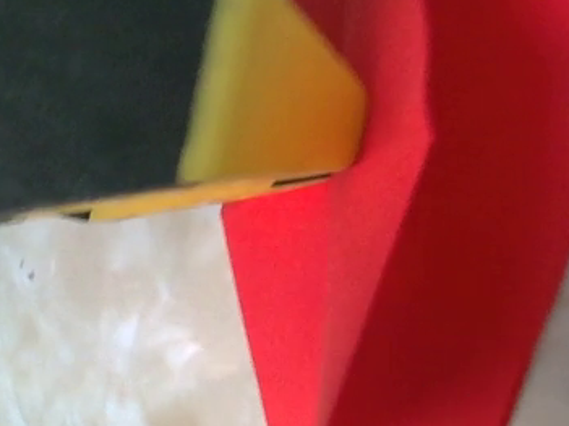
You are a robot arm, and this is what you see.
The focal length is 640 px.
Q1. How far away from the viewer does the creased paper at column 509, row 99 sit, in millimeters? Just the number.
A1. 125

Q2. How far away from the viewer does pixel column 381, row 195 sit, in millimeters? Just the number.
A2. 123

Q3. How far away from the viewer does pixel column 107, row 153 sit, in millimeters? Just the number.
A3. 93

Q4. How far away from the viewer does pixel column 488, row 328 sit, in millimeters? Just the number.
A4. 122

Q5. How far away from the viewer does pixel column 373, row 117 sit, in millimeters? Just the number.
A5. 122

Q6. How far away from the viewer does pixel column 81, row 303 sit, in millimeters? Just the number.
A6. 228

